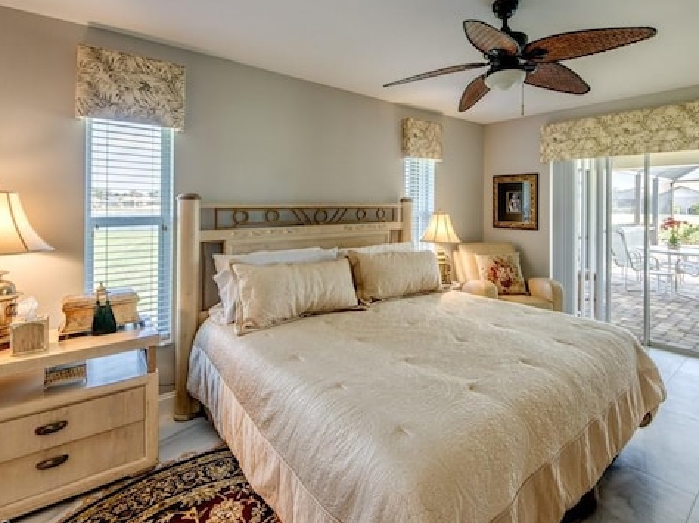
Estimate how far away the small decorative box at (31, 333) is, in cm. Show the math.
Opposite edges: (30, 318), (30, 354)
True span ~ 16.1 cm
Apparent span = 354 - 318 = 36 px
Focal length ~ 390 px
Distance from the camera = focal length * true span / apparent span = 390 * 16.1 / 36 = 174.4 cm
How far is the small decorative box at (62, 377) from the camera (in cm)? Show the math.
Opposite edges: (43, 378), (86, 371)
True span ~ 21.6 cm
Apparent span = sqrt((86 - 43)**2 + (378 - 371)**2) = 44 px
Distance from the camera = focal length * true span / apparent span = 390 * 21.6 / 44 = 191.5 cm
